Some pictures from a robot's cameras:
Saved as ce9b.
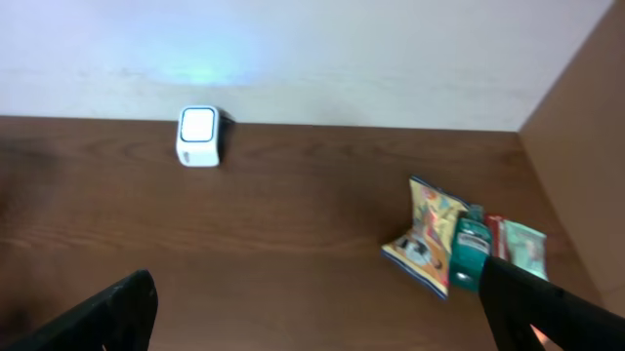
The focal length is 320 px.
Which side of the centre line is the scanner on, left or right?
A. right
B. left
B
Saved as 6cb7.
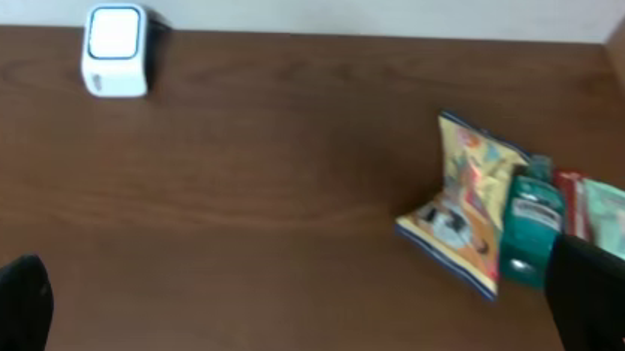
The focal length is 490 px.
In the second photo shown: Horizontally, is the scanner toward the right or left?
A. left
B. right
A
